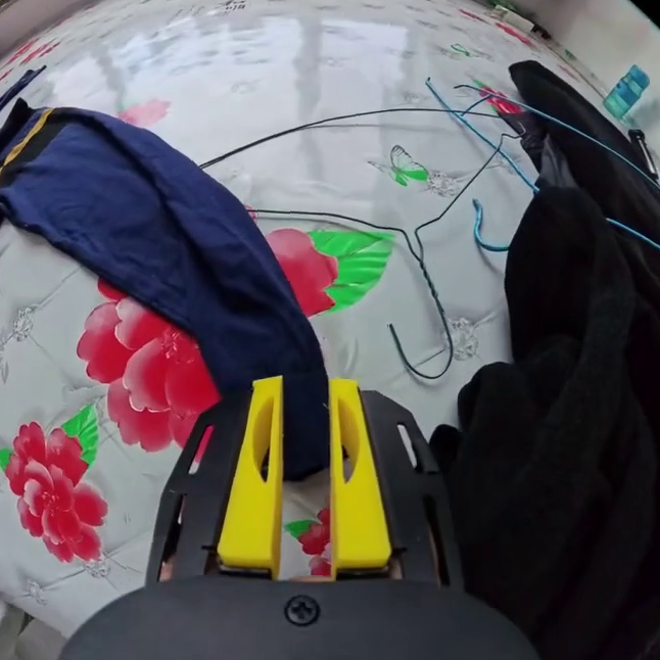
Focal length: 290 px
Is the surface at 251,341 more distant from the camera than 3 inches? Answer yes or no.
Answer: Yes
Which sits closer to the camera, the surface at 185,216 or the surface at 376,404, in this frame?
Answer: The surface at 376,404
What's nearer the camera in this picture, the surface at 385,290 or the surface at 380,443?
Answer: The surface at 380,443
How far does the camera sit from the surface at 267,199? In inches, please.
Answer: Approximately 8.2 inches
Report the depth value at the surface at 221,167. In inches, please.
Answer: Approximately 8.4 inches
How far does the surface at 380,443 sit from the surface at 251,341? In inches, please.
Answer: Approximately 4.7 inches
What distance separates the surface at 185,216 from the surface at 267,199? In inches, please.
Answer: Approximately 2.4 inches
